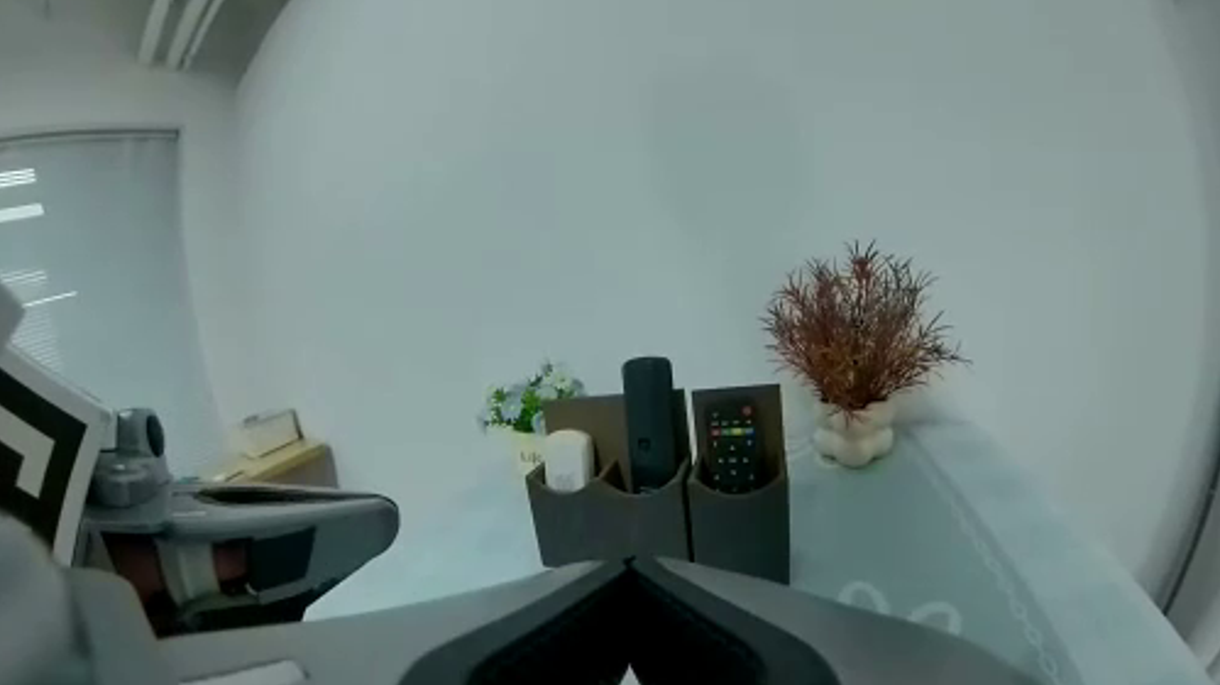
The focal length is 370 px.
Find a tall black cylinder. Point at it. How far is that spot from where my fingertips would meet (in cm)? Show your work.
Where the fingertips would meet: pixel (613, 555), depth ≈ 10.7 cm
Tall black cylinder: pixel (649, 412), depth ≈ 32.5 cm
Forward = object depth - fingertip depth = 32.5 - 10.7 = 21.8 cm
Right of the fingertips ≈ 1.8 cm
Down from the fingertips ≈ -2.6 cm
Distance = sqrt(forward^2 + right^2 + down^2) = sqrt(21.8^2 + 1.8^2 + (-2.6)^2) = 22.0 cm
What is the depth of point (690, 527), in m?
0.306
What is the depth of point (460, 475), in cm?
84.2
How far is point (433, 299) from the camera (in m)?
0.737
